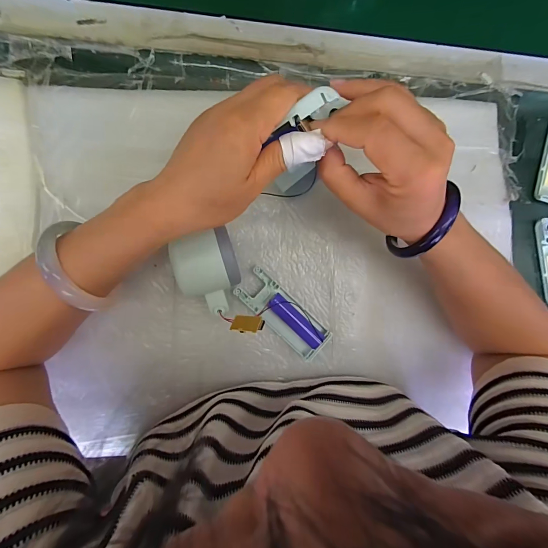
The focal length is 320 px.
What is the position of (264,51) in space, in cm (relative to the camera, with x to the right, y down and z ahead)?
(-1.0, -23.5, 32.3)

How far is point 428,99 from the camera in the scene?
0.35m

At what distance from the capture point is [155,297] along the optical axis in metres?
0.32

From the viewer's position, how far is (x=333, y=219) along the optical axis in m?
0.34

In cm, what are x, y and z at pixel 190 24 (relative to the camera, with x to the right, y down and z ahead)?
(-8.5, -25.5, 30.8)

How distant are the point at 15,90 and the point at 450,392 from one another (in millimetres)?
533

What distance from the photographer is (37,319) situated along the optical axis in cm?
21.6

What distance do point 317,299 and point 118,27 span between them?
0.34 meters

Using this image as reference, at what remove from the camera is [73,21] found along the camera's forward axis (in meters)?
0.29

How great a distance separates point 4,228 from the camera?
0.28 metres

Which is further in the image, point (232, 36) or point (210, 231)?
point (232, 36)

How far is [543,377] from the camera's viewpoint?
0.27 metres

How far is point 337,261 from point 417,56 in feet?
0.83

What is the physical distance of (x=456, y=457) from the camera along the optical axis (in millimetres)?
232

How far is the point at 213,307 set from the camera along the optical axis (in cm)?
30.0

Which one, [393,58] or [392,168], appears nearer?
[392,168]

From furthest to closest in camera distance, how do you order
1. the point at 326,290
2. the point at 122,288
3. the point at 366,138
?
the point at 326,290
the point at 122,288
the point at 366,138

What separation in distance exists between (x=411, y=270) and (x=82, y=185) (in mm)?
343

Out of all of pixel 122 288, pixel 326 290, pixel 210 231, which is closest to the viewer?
pixel 210 231

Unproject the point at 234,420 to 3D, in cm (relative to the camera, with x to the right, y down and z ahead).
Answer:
(-3.2, 11.8, 26.8)

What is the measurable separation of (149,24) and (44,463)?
37.8cm

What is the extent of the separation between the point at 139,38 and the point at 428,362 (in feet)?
1.49

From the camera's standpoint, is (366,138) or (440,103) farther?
(440,103)
